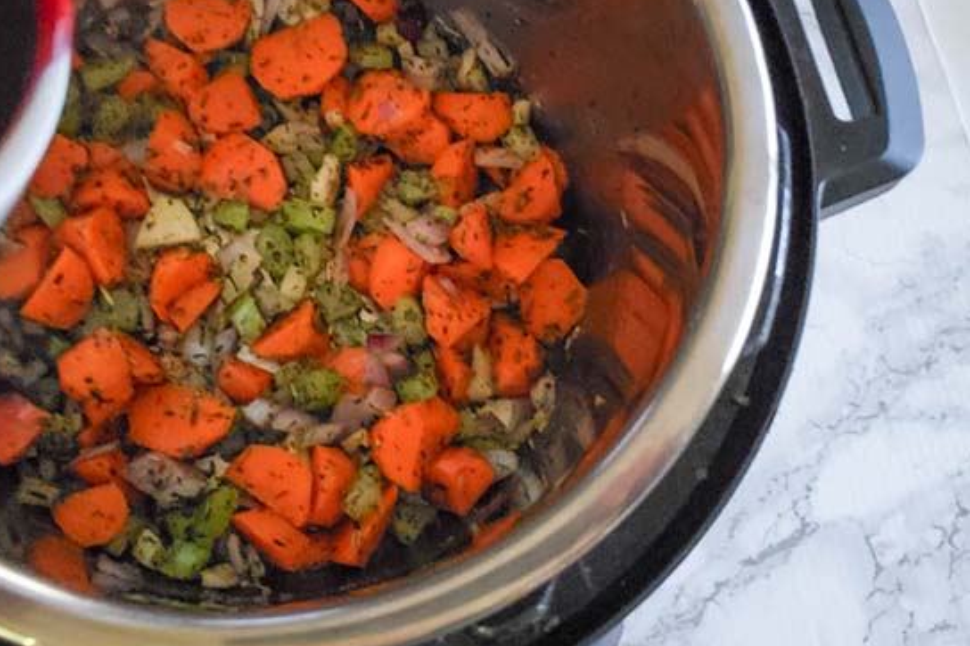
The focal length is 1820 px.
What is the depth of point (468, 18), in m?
0.563
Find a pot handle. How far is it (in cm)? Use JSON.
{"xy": [851, 52], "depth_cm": 46.1}
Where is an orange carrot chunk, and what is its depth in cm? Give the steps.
Position in the image: (179, 420)
Endpoints: (129, 418), (232, 423)
Apparent span = √((232 - 129)² + (423 - 418)²) = 103 px
Physical span ≈ 2.9 cm
Depth = focal length · physical span / apparent span = 1820 · 2.9 / 103 = 51.2 cm
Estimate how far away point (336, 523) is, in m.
0.511
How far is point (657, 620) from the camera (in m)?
0.567
